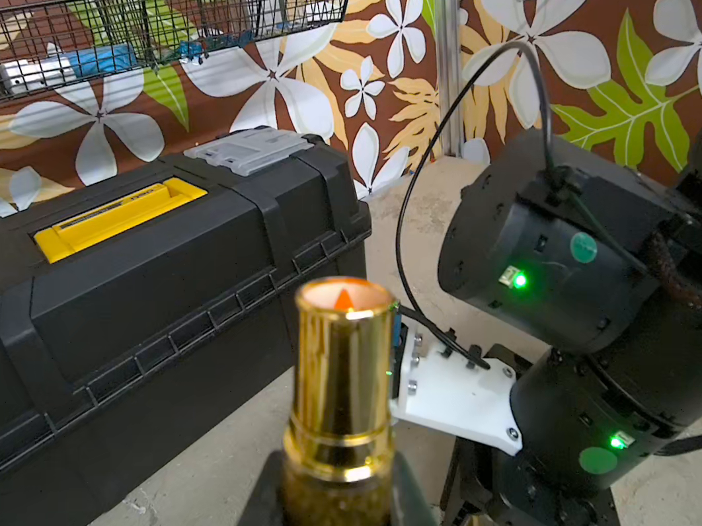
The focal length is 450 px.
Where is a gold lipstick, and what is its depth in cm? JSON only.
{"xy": [337, 440], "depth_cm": 7.0}
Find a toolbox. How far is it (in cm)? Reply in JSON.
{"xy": [6, 371], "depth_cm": 26.6}
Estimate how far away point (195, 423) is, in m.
0.374
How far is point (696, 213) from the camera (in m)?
0.167
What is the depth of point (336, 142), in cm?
73.4
